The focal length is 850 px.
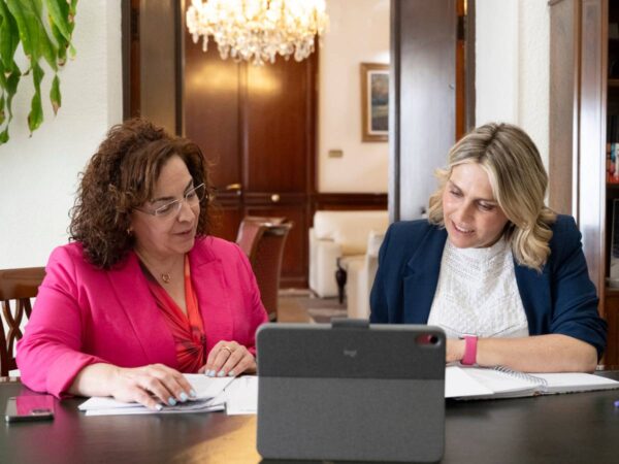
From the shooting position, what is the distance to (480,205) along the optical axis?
2.08m

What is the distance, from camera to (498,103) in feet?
12.5

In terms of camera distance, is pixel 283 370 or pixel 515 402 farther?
pixel 515 402

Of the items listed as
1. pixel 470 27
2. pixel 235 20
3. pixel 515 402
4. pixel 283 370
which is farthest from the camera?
pixel 235 20

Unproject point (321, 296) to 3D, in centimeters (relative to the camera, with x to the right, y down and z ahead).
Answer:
(12, 66, 875)

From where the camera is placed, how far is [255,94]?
373 inches

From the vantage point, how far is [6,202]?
3441 millimetres

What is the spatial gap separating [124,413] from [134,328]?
1.43 feet

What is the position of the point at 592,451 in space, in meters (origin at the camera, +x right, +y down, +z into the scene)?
(0.43, 0.33, 1.30)

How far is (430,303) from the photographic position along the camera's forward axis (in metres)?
2.17

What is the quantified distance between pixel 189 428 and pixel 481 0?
302cm

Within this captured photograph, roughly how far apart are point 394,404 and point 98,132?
2.53 metres

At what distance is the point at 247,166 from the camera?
31.2ft

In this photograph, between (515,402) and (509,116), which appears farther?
(509,116)

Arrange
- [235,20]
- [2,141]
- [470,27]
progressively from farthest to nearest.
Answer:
[235,20] → [470,27] → [2,141]

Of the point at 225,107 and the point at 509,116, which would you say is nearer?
the point at 509,116

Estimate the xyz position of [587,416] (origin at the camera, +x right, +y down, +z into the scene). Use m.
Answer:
(0.49, 0.33, 1.51)

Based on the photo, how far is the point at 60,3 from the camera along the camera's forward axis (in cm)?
303

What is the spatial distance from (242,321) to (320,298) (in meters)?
6.66

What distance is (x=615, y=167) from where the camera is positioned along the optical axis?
11.5 feet

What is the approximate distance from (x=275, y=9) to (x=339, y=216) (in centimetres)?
225

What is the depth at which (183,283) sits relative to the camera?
2113 mm

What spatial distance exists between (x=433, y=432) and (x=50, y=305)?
3.23 feet
